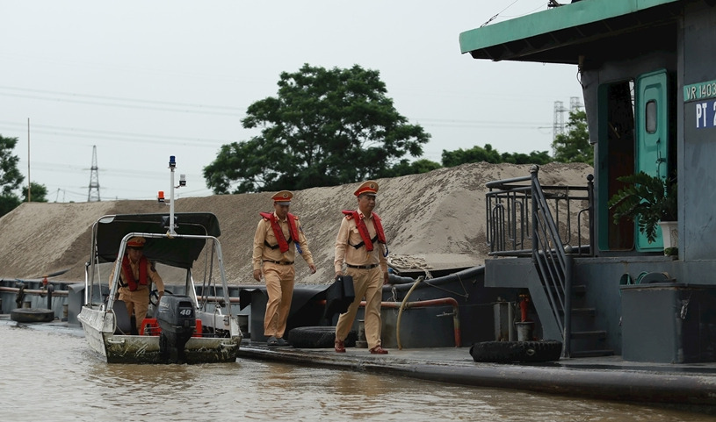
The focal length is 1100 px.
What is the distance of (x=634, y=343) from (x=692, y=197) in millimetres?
1726

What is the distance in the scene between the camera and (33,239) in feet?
191

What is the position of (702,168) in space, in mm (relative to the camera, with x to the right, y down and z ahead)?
(3470, -434, 11086)

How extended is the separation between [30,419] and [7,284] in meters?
25.4

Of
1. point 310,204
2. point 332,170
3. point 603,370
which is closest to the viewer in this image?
point 603,370

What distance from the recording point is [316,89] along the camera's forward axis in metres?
57.5

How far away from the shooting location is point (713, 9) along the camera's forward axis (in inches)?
432

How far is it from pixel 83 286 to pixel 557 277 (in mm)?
14443

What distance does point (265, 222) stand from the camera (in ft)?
47.8

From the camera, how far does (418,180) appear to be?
131 feet

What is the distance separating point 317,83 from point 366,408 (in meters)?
49.0

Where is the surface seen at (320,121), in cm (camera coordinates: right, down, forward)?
(-190, -450, 5525)

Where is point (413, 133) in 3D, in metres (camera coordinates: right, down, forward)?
(2.73, -3.81, 54.19)

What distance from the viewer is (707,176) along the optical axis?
11016mm

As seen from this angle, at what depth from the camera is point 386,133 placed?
54344 millimetres

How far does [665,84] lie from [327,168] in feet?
137

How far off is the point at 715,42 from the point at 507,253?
3687 mm

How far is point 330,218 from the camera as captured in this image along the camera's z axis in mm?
42312

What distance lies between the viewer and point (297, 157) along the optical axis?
180 feet

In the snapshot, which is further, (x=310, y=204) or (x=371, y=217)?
(x=310, y=204)

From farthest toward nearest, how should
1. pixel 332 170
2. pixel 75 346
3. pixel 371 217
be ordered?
pixel 332 170, pixel 75 346, pixel 371 217

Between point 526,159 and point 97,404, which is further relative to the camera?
point 526,159

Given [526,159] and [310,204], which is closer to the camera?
[310,204]
